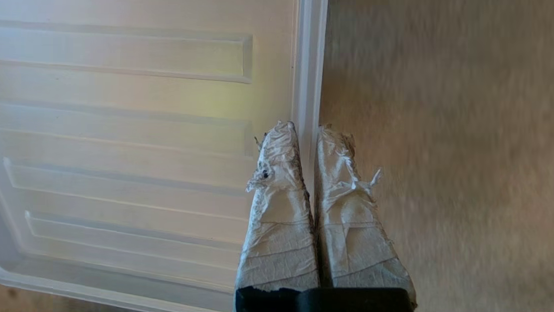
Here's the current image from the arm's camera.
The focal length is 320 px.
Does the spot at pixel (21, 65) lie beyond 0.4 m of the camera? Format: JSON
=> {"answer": false}
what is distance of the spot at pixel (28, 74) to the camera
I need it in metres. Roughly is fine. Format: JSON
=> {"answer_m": 0.26}
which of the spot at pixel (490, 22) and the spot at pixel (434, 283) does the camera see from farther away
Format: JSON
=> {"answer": "spot at pixel (434, 283)"}
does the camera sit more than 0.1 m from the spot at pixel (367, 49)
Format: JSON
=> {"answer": true}
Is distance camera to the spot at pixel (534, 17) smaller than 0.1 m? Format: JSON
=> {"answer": false}
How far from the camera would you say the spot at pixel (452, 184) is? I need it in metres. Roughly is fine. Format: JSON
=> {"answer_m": 0.29}
